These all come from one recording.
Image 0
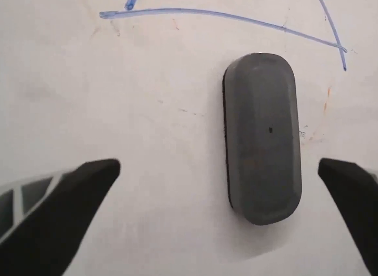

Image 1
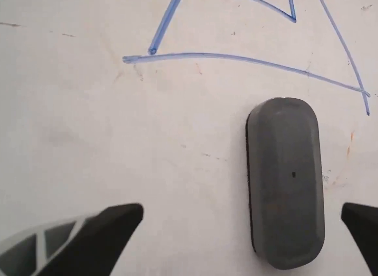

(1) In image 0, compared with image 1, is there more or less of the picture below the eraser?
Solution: more
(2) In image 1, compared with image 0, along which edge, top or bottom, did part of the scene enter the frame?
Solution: top
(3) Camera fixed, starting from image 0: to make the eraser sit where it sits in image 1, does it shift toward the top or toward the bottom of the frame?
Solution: toward the bottom
